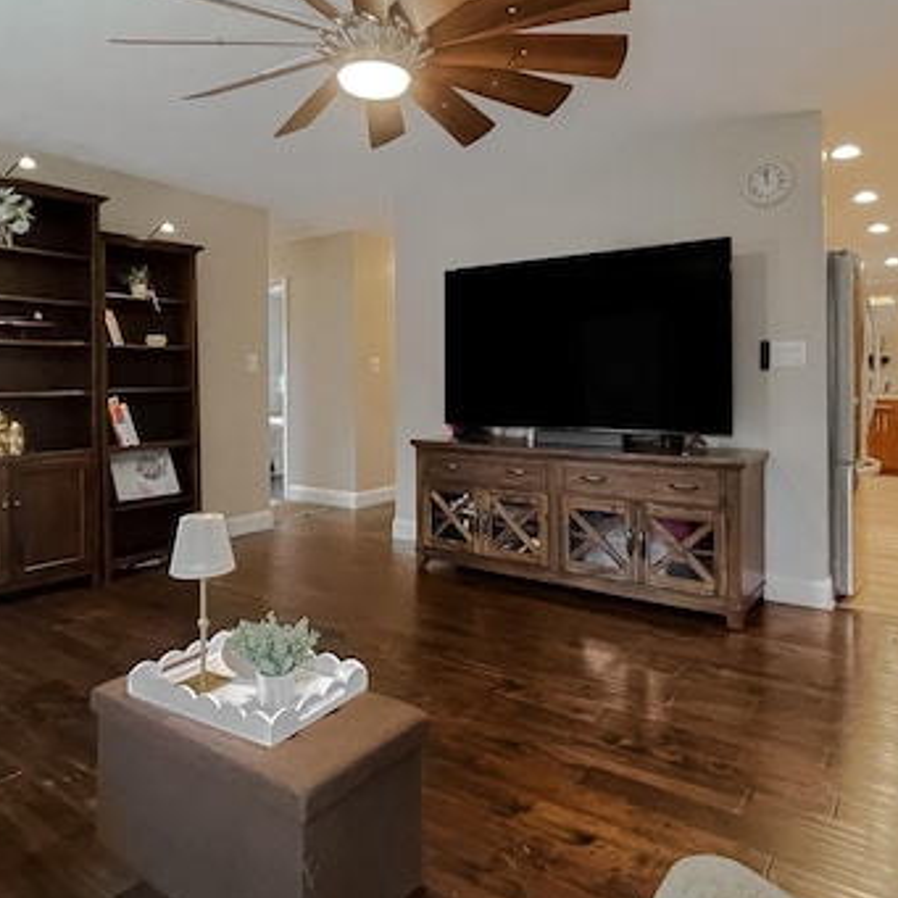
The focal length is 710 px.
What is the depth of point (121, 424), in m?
4.348
